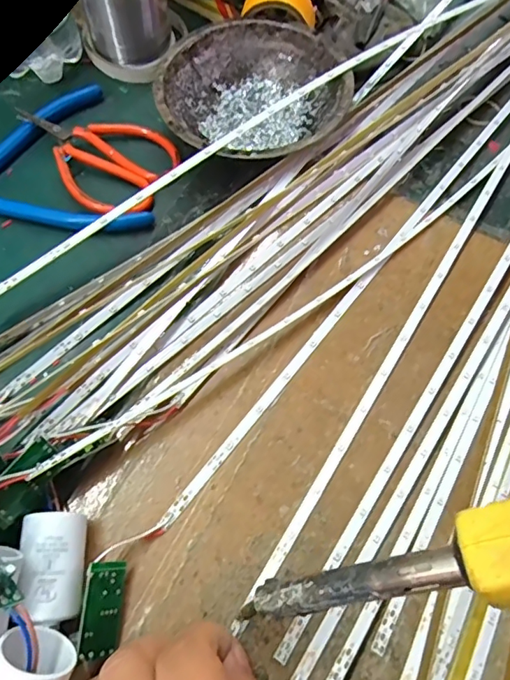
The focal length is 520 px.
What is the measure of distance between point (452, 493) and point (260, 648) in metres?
0.119

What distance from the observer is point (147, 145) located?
0.359m

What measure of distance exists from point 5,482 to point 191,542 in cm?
9.0

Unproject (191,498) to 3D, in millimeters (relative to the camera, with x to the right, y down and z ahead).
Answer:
(-32, 79, 258)

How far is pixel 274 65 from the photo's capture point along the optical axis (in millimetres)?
380

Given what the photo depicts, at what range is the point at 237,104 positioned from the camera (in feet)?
1.243

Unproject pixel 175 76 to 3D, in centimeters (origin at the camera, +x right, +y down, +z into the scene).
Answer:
(-5.5, -18.2, 35.6)

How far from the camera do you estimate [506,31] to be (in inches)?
15.47

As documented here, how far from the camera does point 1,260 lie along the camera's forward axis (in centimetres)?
31.6

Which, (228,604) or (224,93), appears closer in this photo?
(228,604)

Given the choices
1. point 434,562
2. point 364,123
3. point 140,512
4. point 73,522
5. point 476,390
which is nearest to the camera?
point 434,562

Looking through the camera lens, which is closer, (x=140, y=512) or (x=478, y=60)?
(x=140, y=512)

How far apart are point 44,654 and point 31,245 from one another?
0.225 m

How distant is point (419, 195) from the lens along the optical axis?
1.156 ft

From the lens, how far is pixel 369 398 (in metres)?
0.283

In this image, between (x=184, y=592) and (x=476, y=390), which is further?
(x=476, y=390)

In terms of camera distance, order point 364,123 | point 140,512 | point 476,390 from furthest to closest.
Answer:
point 364,123, point 476,390, point 140,512

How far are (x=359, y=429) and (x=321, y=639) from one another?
101 millimetres

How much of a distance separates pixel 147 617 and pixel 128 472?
67 millimetres

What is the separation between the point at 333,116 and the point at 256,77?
0.093 metres

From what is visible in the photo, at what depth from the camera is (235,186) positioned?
0.355 meters

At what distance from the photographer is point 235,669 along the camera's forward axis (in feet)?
0.678

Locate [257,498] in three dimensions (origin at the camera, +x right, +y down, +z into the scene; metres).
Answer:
(0.001, 0.080, 0.260)
